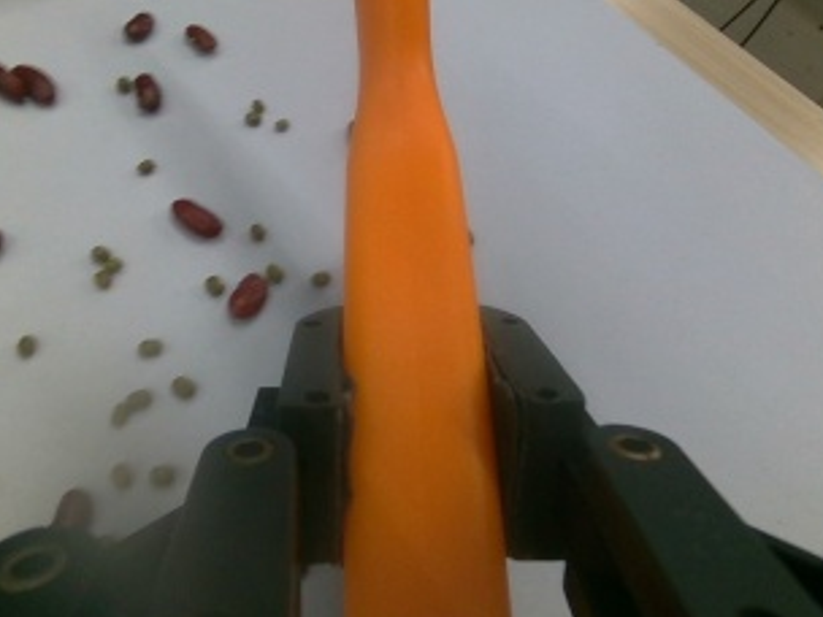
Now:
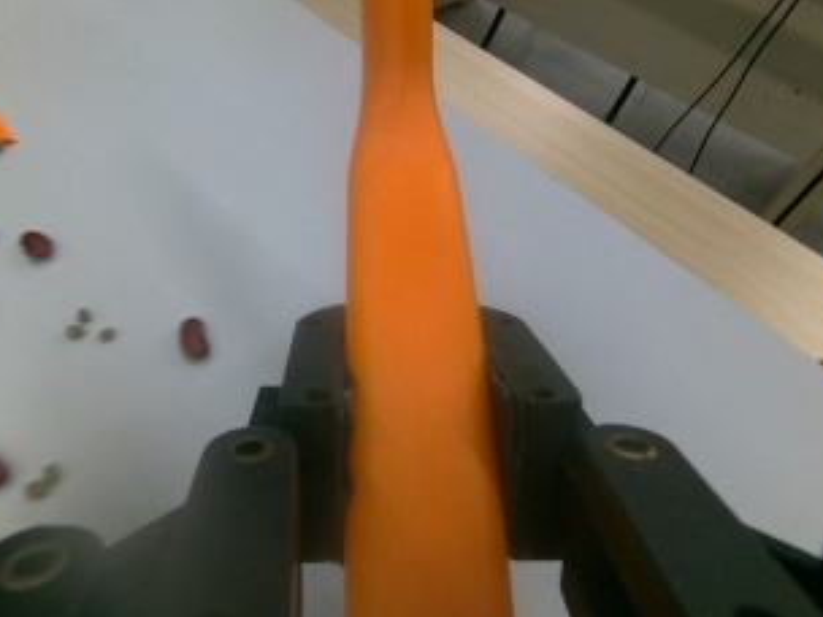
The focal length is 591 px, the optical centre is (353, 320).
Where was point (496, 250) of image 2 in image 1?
[611, 100]
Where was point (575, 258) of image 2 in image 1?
[678, 116]
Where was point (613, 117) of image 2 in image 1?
hidden
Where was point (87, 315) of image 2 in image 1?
[261, 105]
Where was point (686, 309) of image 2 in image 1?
[772, 171]
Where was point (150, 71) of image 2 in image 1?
out of view
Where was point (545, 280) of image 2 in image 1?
[654, 130]
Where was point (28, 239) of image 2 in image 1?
[194, 30]
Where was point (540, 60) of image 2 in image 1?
out of view
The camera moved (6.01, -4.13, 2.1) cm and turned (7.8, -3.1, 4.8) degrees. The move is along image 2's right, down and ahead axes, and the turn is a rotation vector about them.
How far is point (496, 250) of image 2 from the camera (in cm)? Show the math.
In image 1: (611, 100)
Lens distortion: small
Without the rotation = (611, 100) rotated by (-7.8, 3.1, -4.8) degrees = (622, 162)
Parallax in x = 622 − 496 = 126 px
Pixels from centre = 622 − 353 = 269 px
Depth = (focal length × move right − pixels from centre × move ahead) / parallax = (591 × 6.01 − 269 × 2.1) / 126 = (3551.91 − 564.9) / 126 = 2987.01 / 126 = 23.7 cm
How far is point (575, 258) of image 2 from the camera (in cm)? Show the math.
In image 1: (678, 116)
Lens distortion: small
Without the rotation = (678, 116) rotated by (-7.8, 3.1, -4.8) degrees = (692, 171)
Parallax in x = 692 − 575 = 117 px
Pixels from centre = 692 − 353 = 339 px
Depth = (focal length × move right − pixels from centre × move ahead) / parallax = (591 × 6.01 − 339 × 2.1) / 117 = (3551.91 − 711.9) / 117 = 2840.01 / 117 = 24.3 cm
